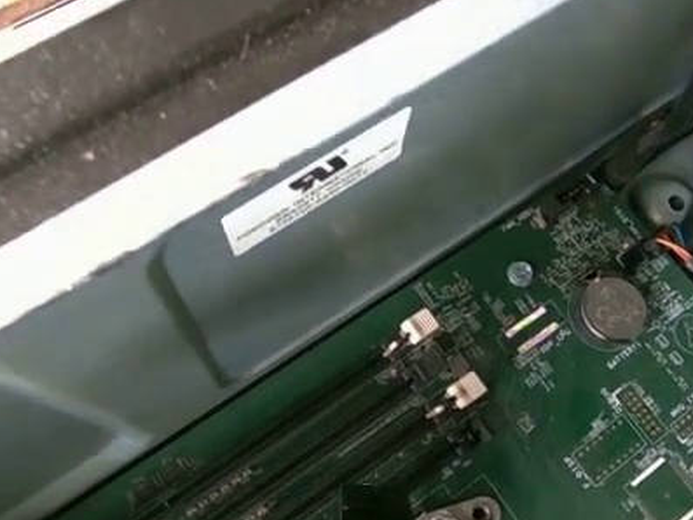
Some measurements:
Looking at this photo, what's the depth of the point at <452, 365> (cm)? Answer in a sentence.
Looking through the camera, the point at <452, 365> is about 19.6cm away.
Order the point at <440, 426> and the point at <37, 461> by distance to the camera: which is closest? Answer in a sentence.
Of the point at <440, 426> and the point at <37, 461>, the lower depth value goes to the point at <37, 461>.
The point at <494, 472> nearer to the lens than the point at <545, 11>? (yes/no)
No
Need depth of the point at <470, 485> from the camera. Report lengths in cm. Tell me briefly.
The point at <470, 485> appears at a camera distance of 19.0cm.
